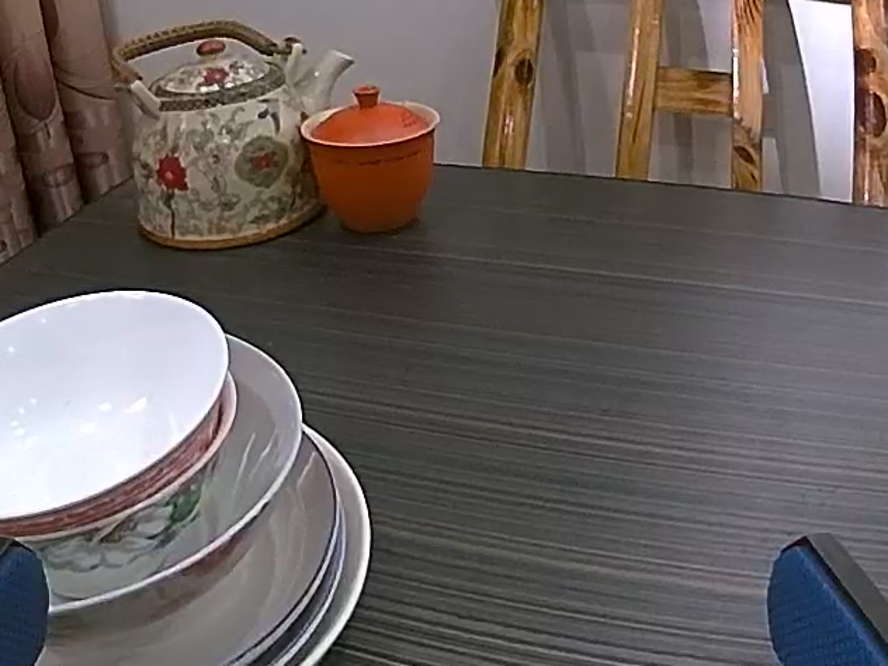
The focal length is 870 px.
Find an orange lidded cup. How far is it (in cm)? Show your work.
Position in the image: (368, 162)
Edges: (370, 85), (370, 233)
Span in pixels = 233 − 85 = 148 px
Real span ≈ 9.5 cm
Depth = focal length × real span / span in pixels = 870 × 9.5 / 148 = 55.8 cm
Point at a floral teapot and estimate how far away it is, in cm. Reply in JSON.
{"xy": [225, 162], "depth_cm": 53.3}
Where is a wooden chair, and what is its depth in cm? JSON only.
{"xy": [696, 70], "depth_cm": 70.5}
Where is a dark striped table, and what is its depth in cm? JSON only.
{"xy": [836, 464], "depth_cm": 33.2}
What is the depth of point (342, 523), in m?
0.274
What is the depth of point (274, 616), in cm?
23.1
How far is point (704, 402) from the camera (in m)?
0.377
